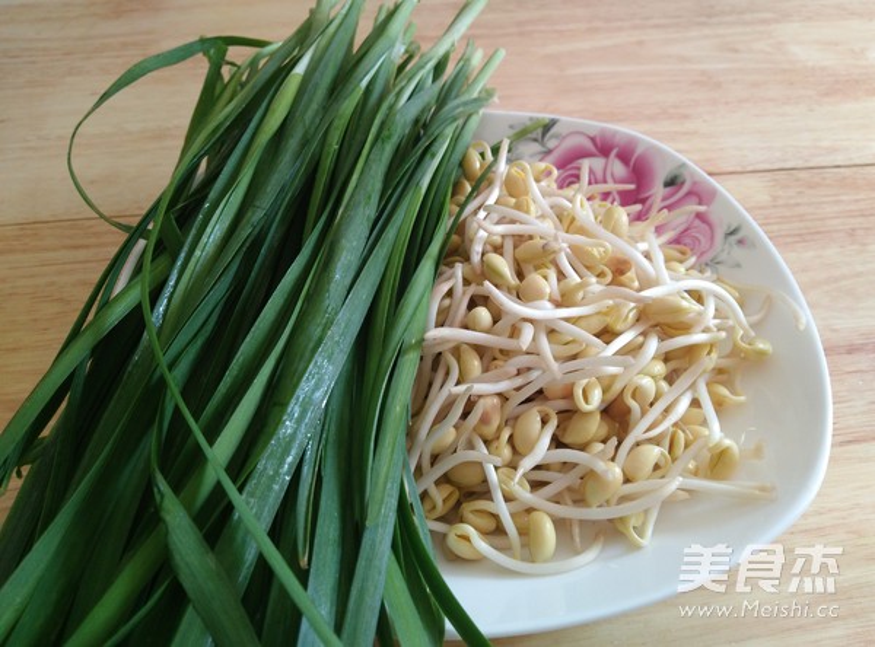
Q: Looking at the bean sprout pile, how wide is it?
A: 6in.
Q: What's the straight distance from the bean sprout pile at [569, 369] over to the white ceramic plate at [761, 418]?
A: 3in.
